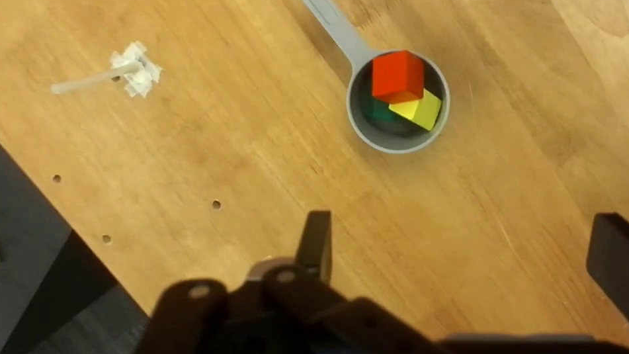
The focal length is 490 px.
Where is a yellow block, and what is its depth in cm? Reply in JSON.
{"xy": [425, 108], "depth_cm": 40.8}
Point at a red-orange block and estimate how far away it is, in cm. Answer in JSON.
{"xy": [396, 75], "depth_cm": 37.3}
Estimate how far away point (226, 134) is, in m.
0.485
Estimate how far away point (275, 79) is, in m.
0.467
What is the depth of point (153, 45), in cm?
47.0
